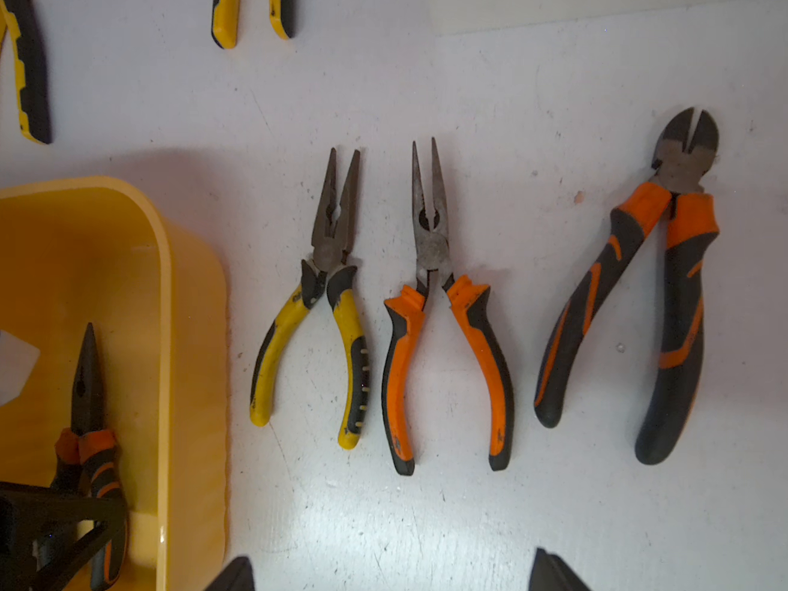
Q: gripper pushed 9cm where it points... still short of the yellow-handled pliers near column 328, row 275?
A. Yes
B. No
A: A
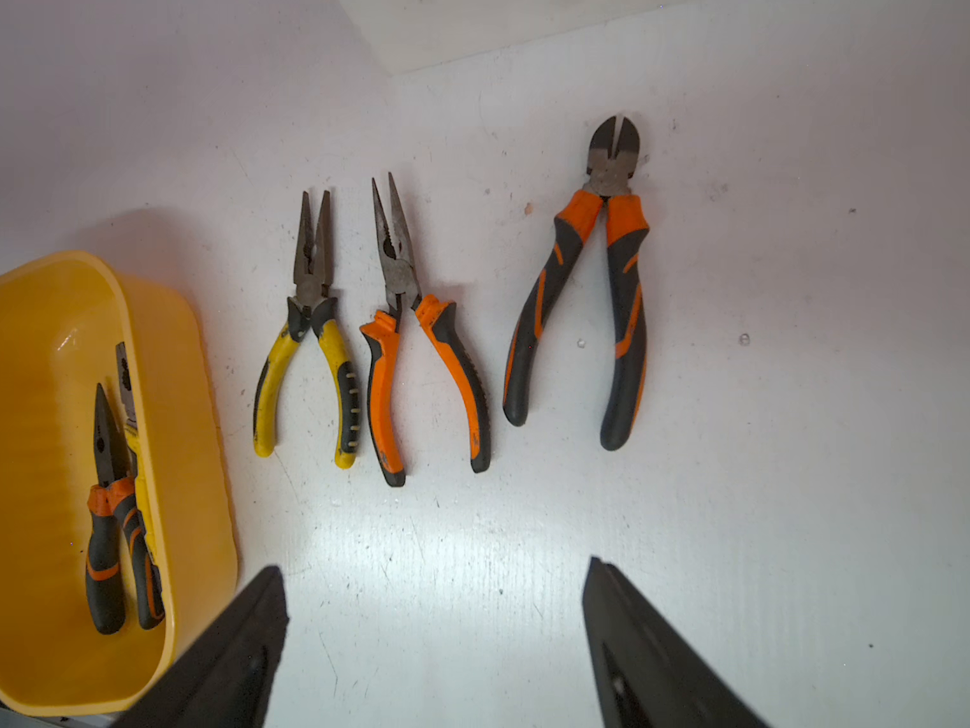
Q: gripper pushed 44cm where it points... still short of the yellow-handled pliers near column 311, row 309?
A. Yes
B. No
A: B
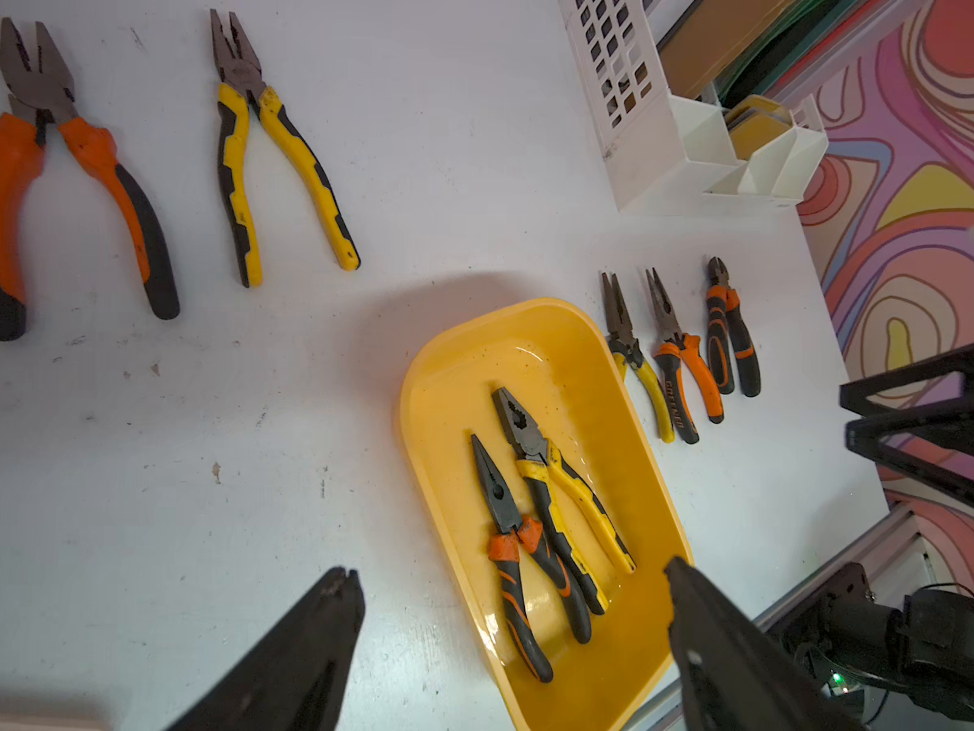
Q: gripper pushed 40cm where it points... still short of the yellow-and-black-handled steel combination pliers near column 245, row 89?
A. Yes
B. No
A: B
